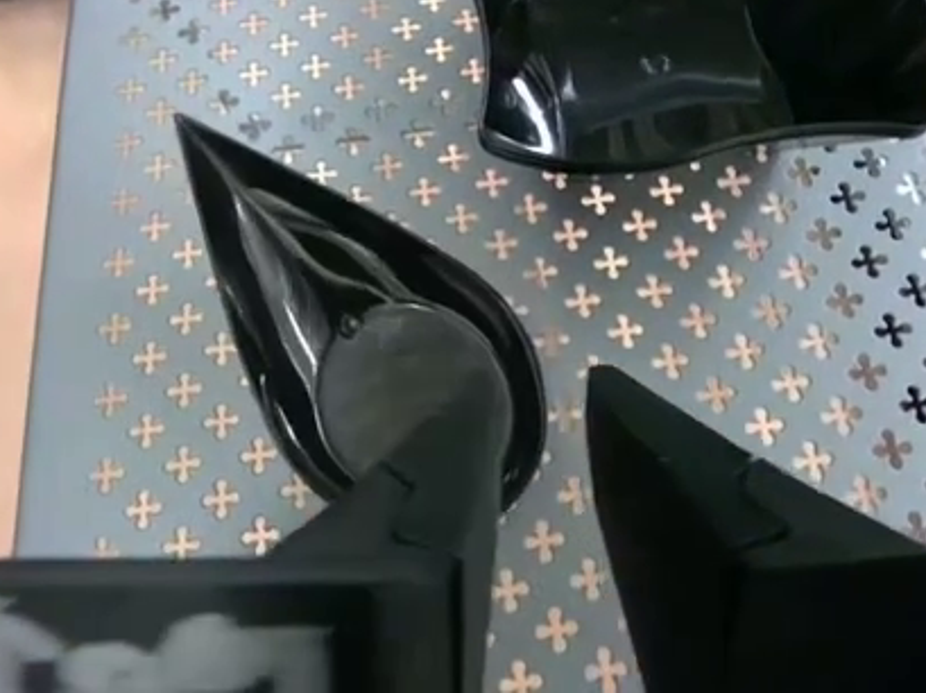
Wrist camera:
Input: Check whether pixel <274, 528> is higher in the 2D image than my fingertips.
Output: No.
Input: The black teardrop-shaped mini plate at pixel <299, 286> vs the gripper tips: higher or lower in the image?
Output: In the image, the black teardrop-shaped mini plate at pixel <299, 286> appears higher than the gripper tips.
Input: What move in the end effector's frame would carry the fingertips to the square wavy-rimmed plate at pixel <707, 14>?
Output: Measured from the fingertips in gripper coordinates, the square wavy-rimmed plate at pixel <707, 14> lies 4.2 centimetres to the right, 5.5 centimetres up and 9.1 centimetres forward.
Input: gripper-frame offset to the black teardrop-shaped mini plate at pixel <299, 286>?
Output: That's 4.5 centimetres to the left, 0.8 centimetres up and 3.3 centimetres forward.
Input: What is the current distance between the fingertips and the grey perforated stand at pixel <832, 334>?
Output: 7.6 centimetres.
